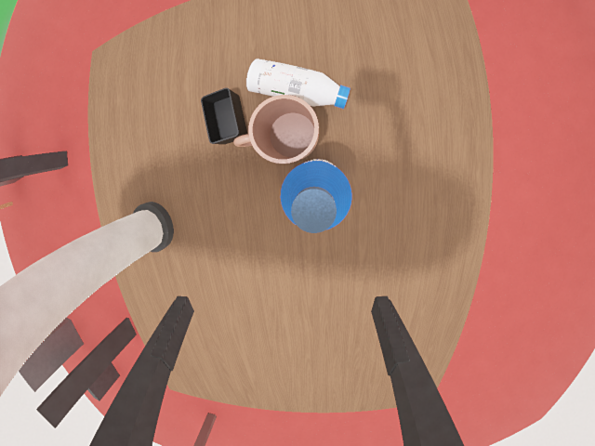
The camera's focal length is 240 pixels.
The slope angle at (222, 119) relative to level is 1 degree.
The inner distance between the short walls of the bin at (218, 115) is 67 millimeters.
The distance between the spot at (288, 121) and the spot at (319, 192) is 201 millimeters.
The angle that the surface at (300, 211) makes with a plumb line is 90 degrees.
